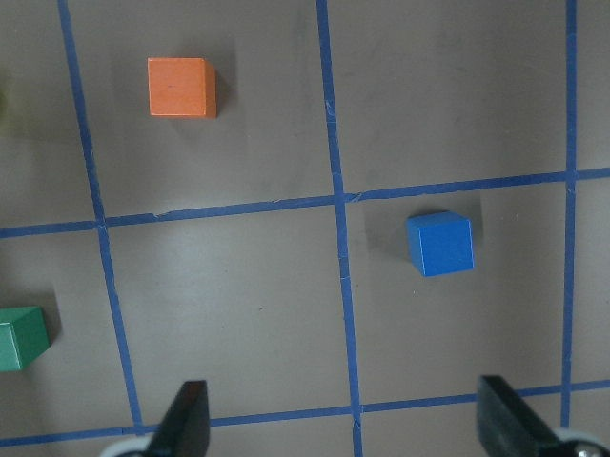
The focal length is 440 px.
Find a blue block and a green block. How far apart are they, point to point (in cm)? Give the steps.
Blue block: pixel (441, 235), depth ~ 41.0 cm
Green block: pixel (24, 340), depth ~ 43.6 cm
Gap in the image plane ~ 41.7 cm
Depth gap = 43.6 - 41.0 = 2.6 cm
Total distance = sqrt(gap in the image plane**2 + depth gap**2) = sqrt(41.7**2 + 2.6**2) = 41.8 cm
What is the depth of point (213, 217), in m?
0.454
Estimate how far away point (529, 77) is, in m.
0.431
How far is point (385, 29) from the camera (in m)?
0.421
